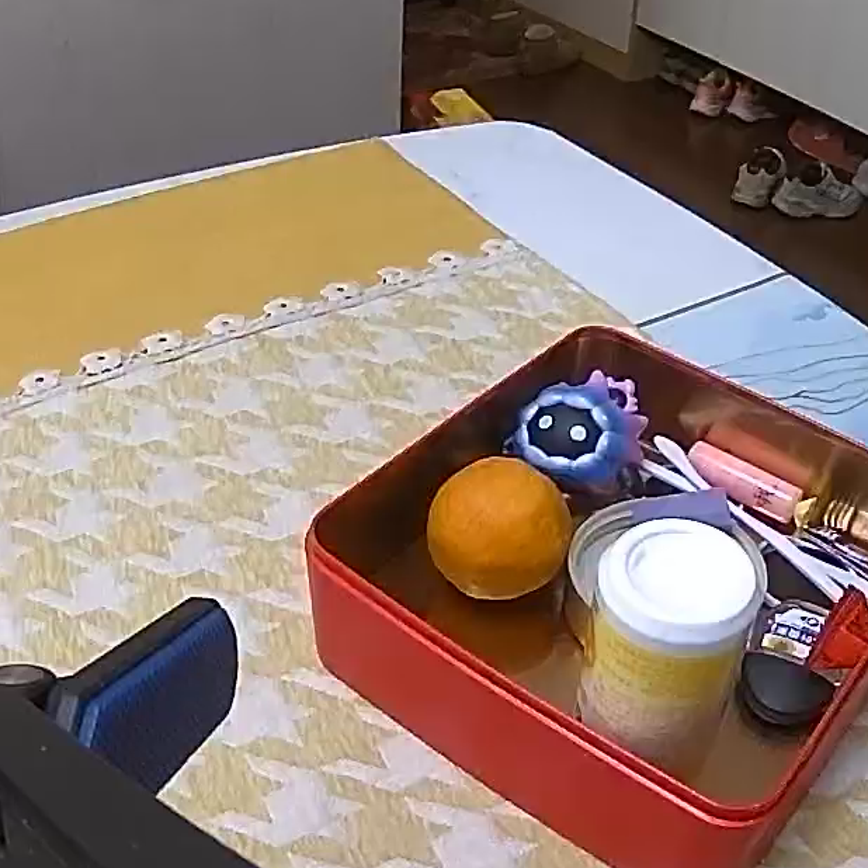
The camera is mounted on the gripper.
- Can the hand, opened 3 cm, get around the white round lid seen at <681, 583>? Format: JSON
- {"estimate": false}
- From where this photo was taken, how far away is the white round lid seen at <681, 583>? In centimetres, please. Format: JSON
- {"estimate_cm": 27.5}
